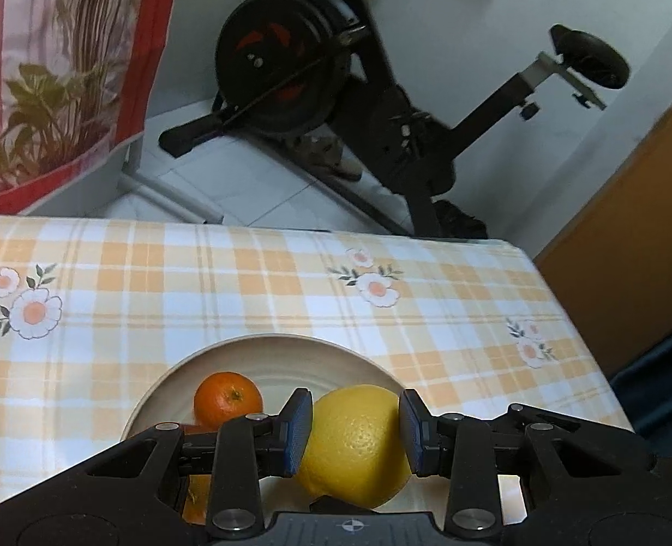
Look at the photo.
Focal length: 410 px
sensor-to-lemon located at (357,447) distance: 14.2 cm.
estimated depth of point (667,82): 77.3 cm.
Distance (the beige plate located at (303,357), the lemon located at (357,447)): 11.1 cm.
